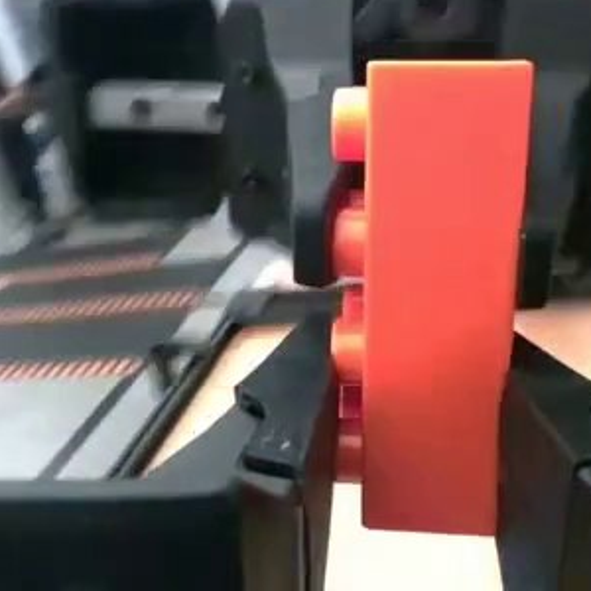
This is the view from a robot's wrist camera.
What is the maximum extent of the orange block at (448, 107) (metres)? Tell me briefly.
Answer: around 0.063m
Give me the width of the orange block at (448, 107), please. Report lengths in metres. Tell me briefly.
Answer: Probably around 0.019m.
